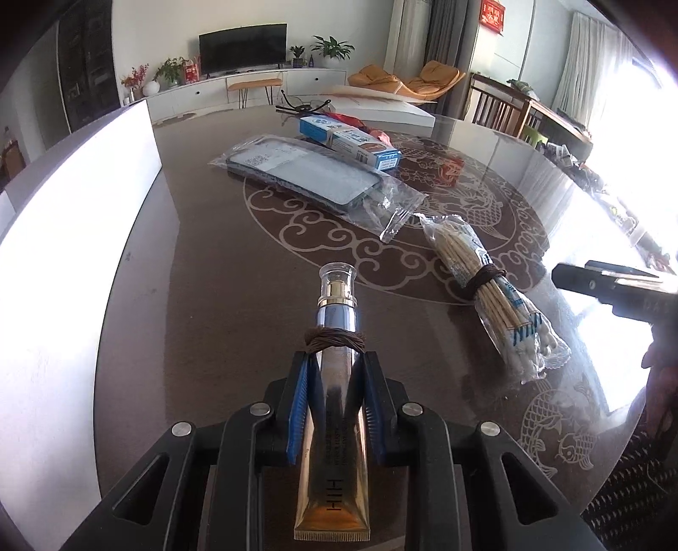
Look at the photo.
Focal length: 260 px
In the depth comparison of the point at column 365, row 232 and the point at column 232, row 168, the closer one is the point at column 365, row 232.
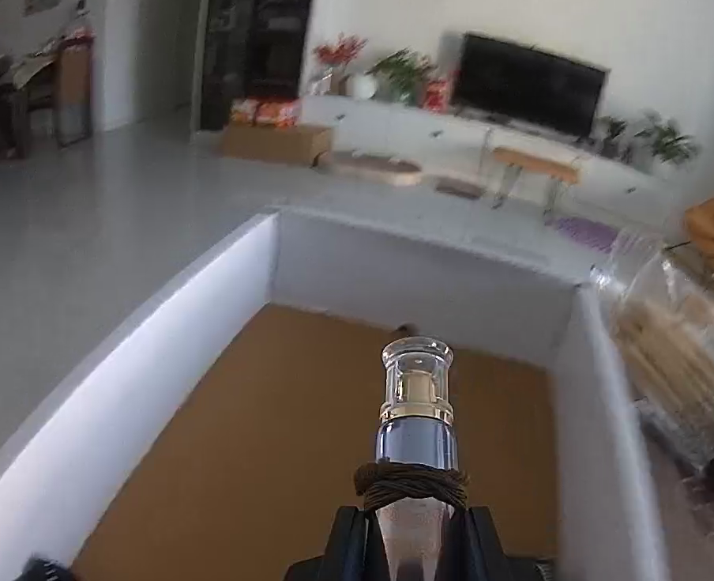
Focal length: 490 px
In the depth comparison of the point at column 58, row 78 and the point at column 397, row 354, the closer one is the point at column 397, row 354.
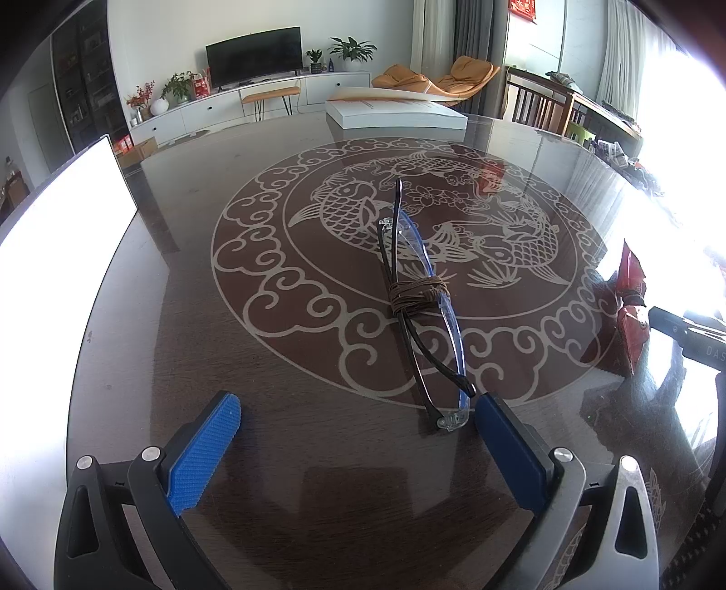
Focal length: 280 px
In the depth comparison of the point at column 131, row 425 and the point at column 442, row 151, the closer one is the point at column 131, row 425.
